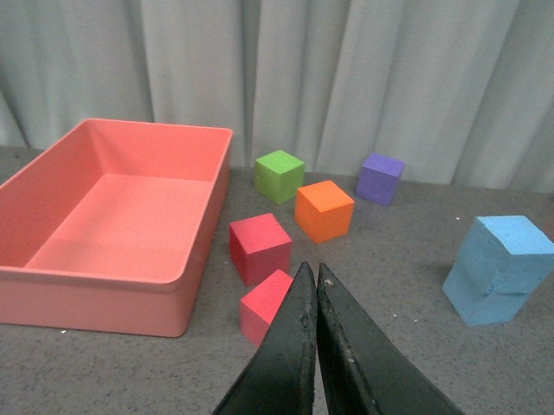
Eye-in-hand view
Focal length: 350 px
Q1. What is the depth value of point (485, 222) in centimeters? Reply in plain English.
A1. Seen from the camera, point (485, 222) lies at a depth of 36.6 centimeters.

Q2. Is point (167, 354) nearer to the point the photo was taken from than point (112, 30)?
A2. yes

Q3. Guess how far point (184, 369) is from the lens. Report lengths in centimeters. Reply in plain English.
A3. From where the picture was taken, point (184, 369) is about 34.1 centimeters away.

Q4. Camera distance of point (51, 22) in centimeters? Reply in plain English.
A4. The z-distance from the camera to point (51, 22) is 56.9 centimeters.

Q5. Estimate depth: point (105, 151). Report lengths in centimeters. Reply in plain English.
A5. The z-distance from the camera to point (105, 151) is 59.3 centimeters.

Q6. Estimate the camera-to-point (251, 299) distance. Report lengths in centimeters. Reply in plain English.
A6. The distance from the camera to point (251, 299) is 34.4 centimeters.

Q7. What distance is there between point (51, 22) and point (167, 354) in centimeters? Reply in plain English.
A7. Taking depth into account, point (51, 22) and point (167, 354) are 57.3 centimeters apart.

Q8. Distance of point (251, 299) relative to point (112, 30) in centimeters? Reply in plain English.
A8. Point (112, 30) and point (251, 299) sit about 48.7 centimeters from each other.

